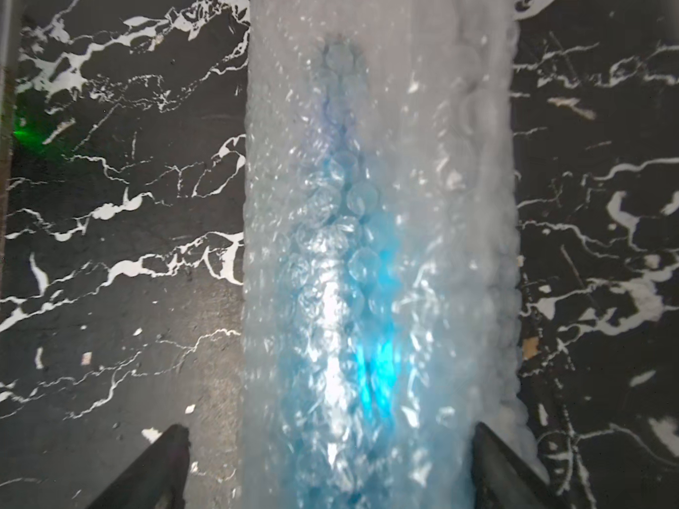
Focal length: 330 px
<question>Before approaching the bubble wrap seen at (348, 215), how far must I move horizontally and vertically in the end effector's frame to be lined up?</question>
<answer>right: 6 mm, up: 52 mm</answer>
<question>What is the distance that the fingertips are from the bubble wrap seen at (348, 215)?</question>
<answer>~61 mm</answer>
